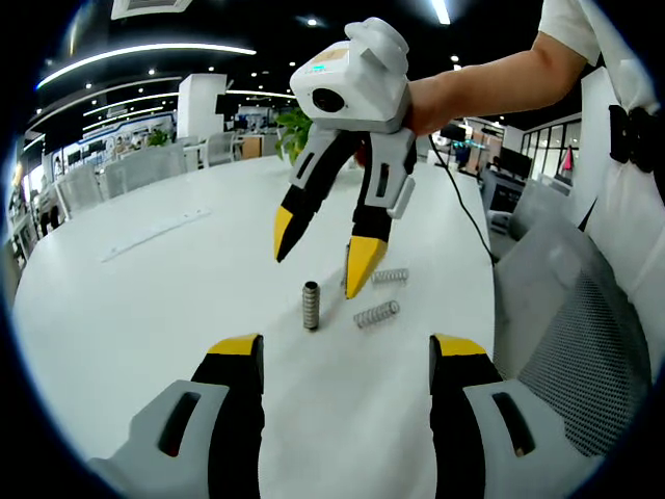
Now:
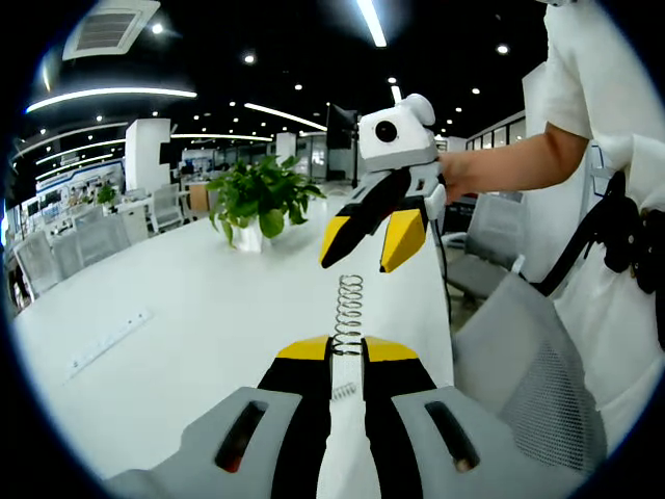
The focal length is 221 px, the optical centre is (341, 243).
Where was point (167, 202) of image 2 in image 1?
[220, 148]
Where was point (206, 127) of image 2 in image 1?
[263, 85]
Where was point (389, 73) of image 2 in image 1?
[451, 51]
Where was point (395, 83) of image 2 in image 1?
[457, 62]
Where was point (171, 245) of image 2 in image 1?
[232, 172]
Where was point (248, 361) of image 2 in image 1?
[307, 247]
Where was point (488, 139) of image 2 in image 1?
[545, 135]
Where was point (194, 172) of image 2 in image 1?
[248, 127]
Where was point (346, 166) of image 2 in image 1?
hidden
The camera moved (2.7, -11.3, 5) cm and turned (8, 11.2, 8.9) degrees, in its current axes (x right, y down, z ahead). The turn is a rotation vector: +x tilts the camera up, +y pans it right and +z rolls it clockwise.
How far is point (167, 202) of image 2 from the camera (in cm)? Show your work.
In image 1: (220, 148)
Lens distortion: too large to triangulate
Depth by eye ~ 223.6 cm
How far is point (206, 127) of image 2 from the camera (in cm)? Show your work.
In image 1: (263, 85)
Lens distortion: too large to triangulate
Depth by eye ~ 498.9 cm
